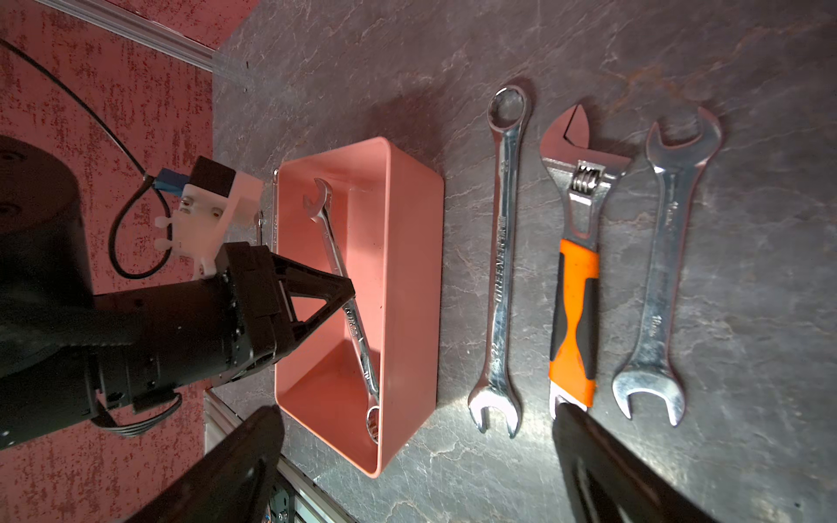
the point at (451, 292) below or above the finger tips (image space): Above.
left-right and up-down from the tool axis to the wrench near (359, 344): 5.0 cm left and 9.6 cm down.
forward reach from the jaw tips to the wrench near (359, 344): 14.0 cm.
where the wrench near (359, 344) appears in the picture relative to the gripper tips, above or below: Above.
